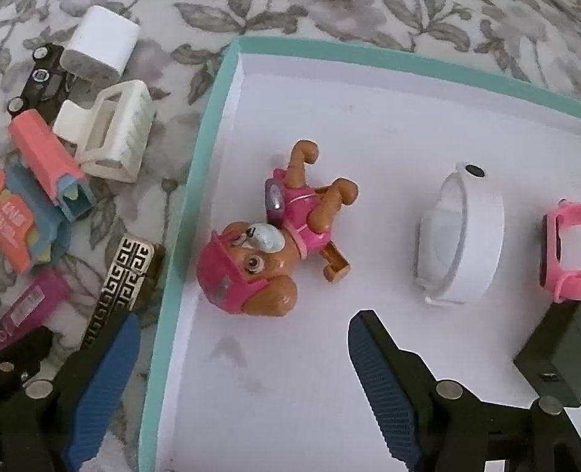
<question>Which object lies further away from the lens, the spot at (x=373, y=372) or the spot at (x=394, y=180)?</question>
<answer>The spot at (x=394, y=180)</answer>
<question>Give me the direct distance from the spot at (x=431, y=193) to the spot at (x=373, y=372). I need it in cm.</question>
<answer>About 12.4 cm</answer>
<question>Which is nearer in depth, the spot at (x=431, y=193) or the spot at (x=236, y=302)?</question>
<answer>The spot at (x=236, y=302)</answer>
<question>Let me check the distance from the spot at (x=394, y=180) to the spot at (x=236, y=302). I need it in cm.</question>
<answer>About 10.4 cm</answer>
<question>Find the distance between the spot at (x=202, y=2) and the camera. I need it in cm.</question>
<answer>About 23.2 cm</answer>
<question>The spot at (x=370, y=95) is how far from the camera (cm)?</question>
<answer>About 20.4 cm</answer>
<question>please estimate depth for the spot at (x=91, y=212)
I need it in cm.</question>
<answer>About 18.7 cm</answer>
